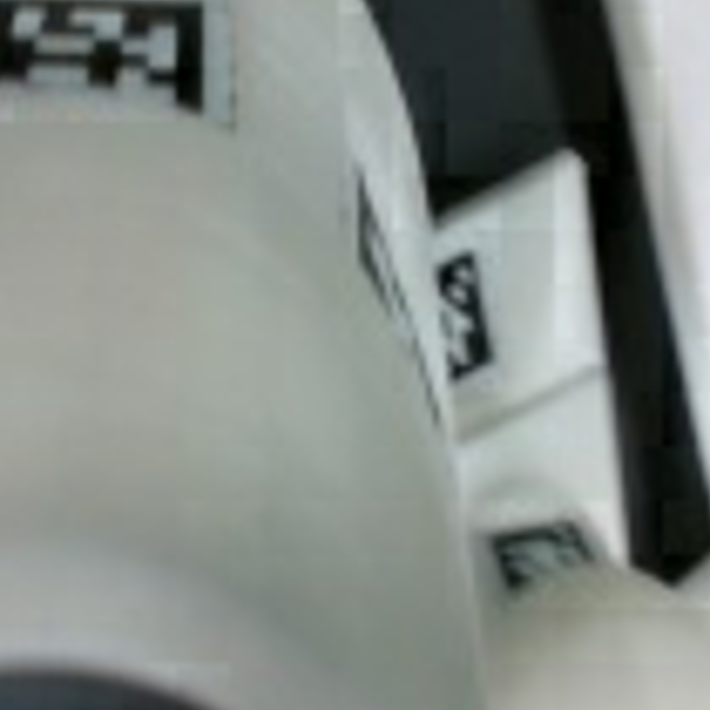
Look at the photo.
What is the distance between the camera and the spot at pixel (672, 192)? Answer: That's 28.2 cm.
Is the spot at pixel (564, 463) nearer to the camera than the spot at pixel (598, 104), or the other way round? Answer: The spot at pixel (564, 463) is closest.
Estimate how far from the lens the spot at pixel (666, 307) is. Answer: Roughly 31.1 cm.
